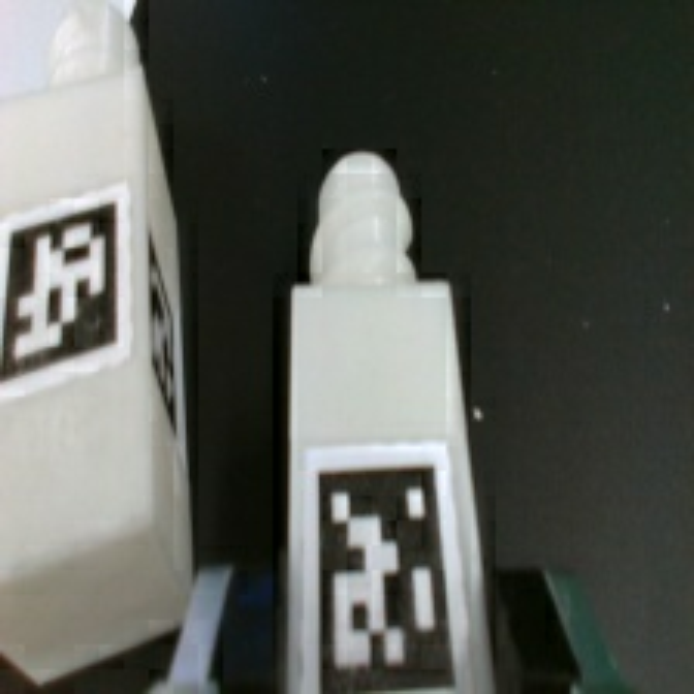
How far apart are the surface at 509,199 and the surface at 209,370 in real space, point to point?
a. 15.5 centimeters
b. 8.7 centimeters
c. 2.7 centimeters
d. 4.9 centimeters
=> b.
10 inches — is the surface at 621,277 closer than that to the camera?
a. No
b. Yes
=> b.
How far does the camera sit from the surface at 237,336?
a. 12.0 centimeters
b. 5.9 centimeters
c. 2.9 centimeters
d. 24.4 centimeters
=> a.
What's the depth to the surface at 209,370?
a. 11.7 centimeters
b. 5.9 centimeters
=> a.
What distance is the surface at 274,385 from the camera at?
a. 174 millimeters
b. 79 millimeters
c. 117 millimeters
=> c.
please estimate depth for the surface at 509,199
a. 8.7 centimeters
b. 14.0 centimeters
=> b.
